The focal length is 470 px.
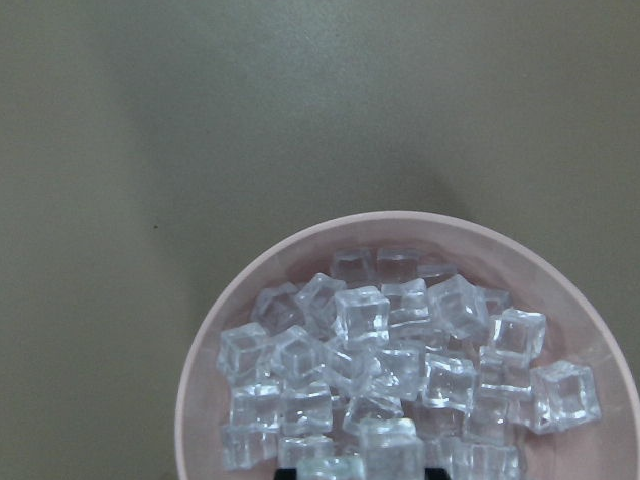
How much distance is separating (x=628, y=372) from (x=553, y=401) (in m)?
0.039

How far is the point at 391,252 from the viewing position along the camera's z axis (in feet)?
0.836

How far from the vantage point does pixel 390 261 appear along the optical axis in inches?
10.11

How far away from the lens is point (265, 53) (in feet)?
1.031

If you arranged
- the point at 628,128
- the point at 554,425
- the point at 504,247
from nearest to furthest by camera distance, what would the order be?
the point at 504,247, the point at 554,425, the point at 628,128

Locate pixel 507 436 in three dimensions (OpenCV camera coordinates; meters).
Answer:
(0.096, 0.101, 0.239)

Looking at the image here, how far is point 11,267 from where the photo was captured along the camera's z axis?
13.31 inches

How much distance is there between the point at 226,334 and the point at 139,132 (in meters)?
0.175

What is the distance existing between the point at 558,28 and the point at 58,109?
34.2cm

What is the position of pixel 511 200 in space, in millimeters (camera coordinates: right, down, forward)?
(119, -25, 289)

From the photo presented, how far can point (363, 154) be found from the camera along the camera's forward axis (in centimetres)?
30.3

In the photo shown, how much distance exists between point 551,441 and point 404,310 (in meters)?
0.103

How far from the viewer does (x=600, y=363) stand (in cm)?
20.1

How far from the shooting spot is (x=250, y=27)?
1.037ft

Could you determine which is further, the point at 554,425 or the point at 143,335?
the point at 143,335

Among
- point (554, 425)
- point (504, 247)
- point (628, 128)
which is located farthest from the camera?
point (628, 128)

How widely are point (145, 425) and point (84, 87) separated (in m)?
0.242

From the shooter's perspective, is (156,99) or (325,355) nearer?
(325,355)

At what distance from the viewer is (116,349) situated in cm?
32.5

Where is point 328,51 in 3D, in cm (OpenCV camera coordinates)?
(0.5, -12.4, 30.8)

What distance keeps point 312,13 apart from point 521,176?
172 millimetres

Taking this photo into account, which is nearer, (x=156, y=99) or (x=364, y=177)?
(x=364, y=177)

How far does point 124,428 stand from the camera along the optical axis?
32.2 centimetres
